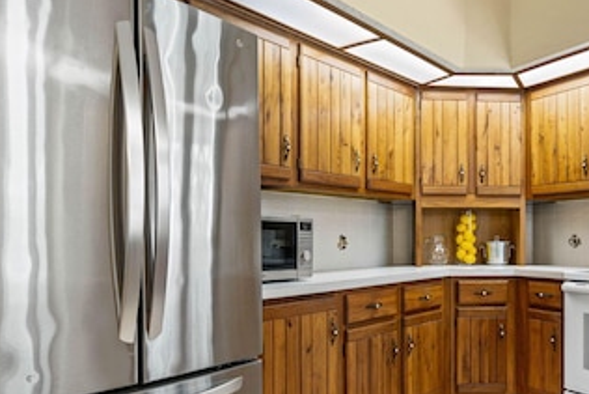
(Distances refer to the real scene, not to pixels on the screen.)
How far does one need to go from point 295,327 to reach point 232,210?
80 cm

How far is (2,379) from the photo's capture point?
50.4 inches

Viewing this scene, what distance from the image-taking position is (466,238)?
11.5ft

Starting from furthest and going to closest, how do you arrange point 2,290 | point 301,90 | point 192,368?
point 301,90 → point 192,368 → point 2,290

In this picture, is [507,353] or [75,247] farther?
[507,353]

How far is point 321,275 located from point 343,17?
1390 mm

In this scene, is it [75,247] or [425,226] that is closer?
[75,247]

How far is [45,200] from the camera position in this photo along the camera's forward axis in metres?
1.37

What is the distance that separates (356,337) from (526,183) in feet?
5.72

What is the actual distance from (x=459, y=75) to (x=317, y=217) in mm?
1378

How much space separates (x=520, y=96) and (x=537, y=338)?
174 centimetres

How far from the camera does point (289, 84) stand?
107 inches

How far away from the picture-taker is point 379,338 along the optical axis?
2.66 m

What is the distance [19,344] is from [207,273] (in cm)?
50

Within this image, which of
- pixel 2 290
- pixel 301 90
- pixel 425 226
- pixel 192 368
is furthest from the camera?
pixel 425 226

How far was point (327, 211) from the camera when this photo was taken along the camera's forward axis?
10.8 feet

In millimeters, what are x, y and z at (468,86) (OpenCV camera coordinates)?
(1281, -800, 3457)

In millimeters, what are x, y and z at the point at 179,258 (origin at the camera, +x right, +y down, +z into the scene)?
(-315, 190, 1567)

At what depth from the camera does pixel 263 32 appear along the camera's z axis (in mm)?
2663

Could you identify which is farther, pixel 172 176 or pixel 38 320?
pixel 172 176

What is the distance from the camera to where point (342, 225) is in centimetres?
336

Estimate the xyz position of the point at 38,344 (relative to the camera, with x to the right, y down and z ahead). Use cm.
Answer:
(-58, 36, 132)

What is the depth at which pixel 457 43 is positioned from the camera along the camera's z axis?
3.19 meters
